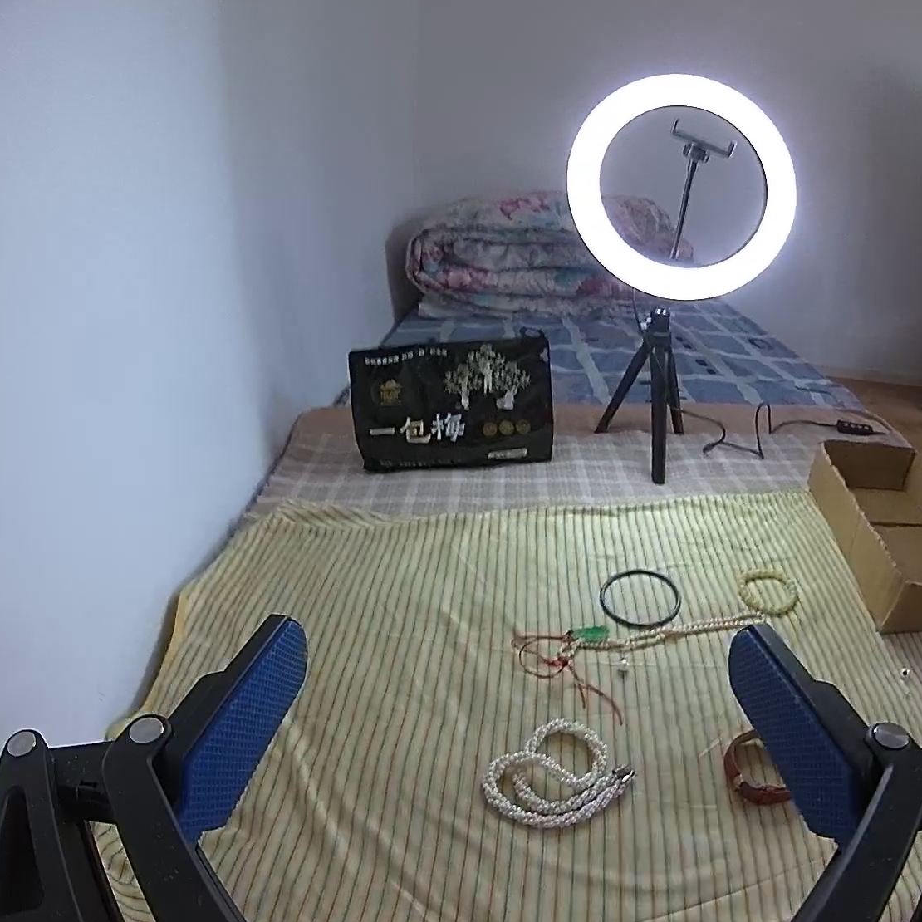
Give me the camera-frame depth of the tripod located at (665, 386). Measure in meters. The tripod located at (665, 386) sits about 0.587 m away.
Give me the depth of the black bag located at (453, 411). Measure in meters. The black bag located at (453, 411) sits about 0.592 m away.
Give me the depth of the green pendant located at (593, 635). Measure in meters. The green pendant located at (593, 635) sits about 0.393 m away.
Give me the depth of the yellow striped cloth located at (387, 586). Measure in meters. The yellow striped cloth located at (387, 586) sits about 0.435 m away.
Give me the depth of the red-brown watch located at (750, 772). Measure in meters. The red-brown watch located at (750, 772) sits about 0.278 m away.
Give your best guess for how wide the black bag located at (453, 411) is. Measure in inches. Just about 5.8 in.
